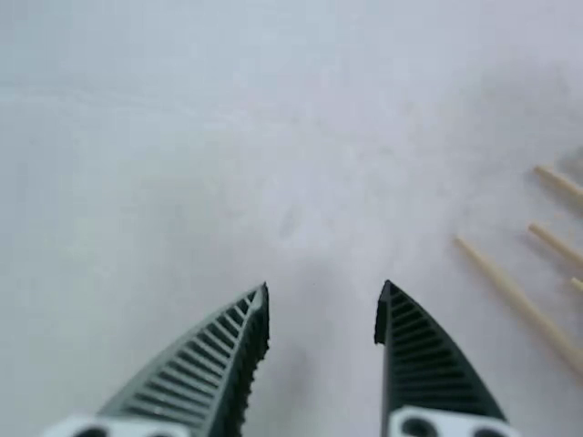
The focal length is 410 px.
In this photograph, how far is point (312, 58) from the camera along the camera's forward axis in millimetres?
194

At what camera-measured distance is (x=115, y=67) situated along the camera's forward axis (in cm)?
21.8

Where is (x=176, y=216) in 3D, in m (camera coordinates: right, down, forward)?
(-0.046, 0.001, 0.180)

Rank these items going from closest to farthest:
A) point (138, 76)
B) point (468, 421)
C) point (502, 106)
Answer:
point (468, 421), point (502, 106), point (138, 76)

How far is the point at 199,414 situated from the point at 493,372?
101 millimetres

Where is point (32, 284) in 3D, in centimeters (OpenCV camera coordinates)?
(-11.0, 3.1, 18.4)

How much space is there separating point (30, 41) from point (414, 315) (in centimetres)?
25.5

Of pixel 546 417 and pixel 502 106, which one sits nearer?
pixel 546 417

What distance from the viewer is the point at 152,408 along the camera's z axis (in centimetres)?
8.4

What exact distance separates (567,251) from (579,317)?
22 mm

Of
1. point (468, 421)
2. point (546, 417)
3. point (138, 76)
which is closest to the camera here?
point (468, 421)

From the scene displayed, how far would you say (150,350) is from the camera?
0.163 m

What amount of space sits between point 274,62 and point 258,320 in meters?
0.129

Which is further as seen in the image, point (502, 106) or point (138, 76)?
point (138, 76)

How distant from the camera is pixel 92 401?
6.33 inches

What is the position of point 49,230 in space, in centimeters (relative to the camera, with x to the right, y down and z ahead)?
(-10.7, 0.8, 19.2)

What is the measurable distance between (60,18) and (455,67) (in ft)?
0.715

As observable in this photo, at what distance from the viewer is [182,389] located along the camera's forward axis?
8.9cm

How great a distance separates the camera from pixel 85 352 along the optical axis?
0.168 meters

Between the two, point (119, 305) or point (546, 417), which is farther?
point (119, 305)

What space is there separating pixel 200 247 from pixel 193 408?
0.306ft

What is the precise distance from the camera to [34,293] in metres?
0.182

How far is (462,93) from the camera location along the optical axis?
17.2 cm
